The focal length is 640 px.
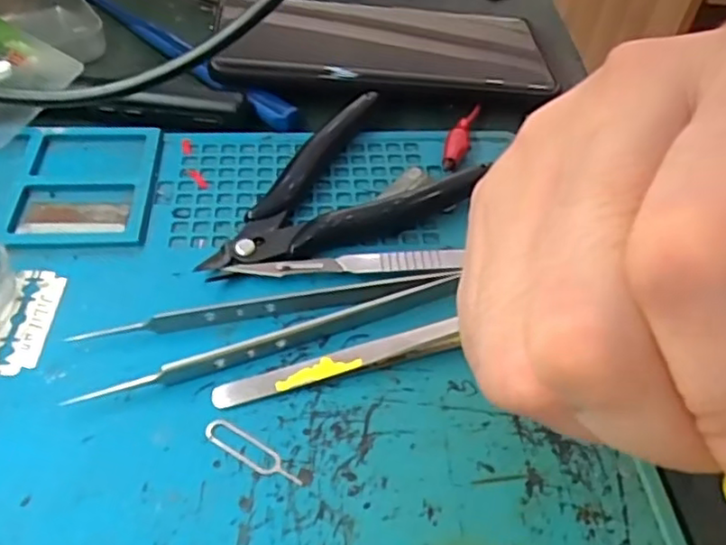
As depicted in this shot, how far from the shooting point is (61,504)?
0.565 ft

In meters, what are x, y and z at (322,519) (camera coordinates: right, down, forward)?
(-0.011, 0.067, 0.175)

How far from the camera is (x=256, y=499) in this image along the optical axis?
17.7 centimetres

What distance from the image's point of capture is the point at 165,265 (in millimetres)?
231

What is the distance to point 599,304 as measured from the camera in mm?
82

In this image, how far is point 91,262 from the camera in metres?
0.230

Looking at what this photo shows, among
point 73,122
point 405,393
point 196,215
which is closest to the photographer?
point 405,393

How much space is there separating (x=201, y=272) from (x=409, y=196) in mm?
82

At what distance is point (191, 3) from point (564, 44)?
207mm

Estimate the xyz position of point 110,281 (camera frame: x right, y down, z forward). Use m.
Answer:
(-0.089, 0.003, 0.225)

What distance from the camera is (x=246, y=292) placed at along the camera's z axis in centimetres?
22.2

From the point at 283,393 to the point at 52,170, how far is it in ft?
0.463

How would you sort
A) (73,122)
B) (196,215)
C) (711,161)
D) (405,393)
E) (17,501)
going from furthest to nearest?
(73,122) > (196,215) > (405,393) > (17,501) > (711,161)

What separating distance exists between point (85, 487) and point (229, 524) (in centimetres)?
4.2

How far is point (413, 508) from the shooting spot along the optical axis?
7.04 inches

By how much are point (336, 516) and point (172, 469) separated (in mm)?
48

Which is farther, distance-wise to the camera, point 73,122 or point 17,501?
point 73,122

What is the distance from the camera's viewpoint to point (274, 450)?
0.613 feet

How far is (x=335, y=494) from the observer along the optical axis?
0.180 metres

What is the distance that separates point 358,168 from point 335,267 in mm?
62

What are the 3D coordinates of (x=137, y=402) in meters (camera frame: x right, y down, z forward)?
(-0.068, 0.039, 0.193)

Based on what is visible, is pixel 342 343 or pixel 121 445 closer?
pixel 121 445

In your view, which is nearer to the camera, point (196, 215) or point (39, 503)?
point (39, 503)
